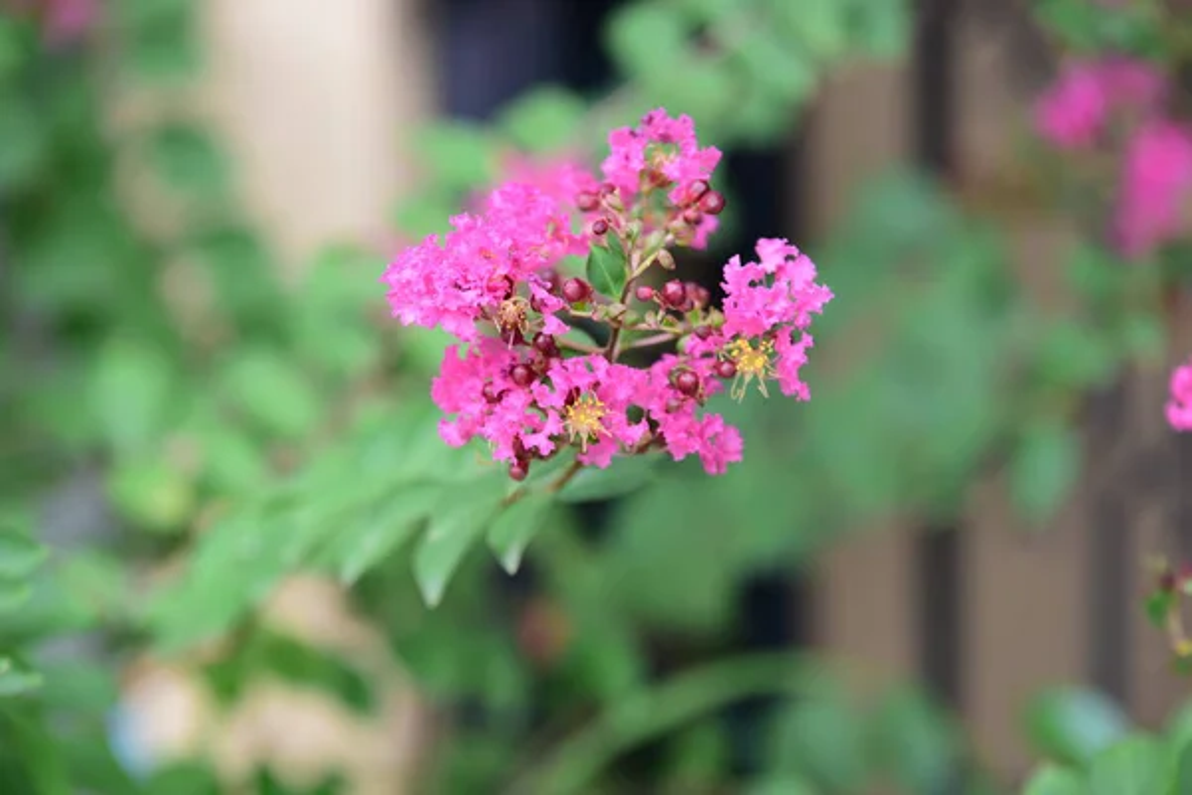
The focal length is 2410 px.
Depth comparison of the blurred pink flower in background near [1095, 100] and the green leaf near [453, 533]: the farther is the blurred pink flower in background.
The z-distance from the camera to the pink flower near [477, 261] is 60.9cm.
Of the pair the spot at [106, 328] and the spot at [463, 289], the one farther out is the spot at [106, 328].
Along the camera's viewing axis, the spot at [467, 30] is 142.7cm out.
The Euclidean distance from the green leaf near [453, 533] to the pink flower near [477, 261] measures 8.8cm.
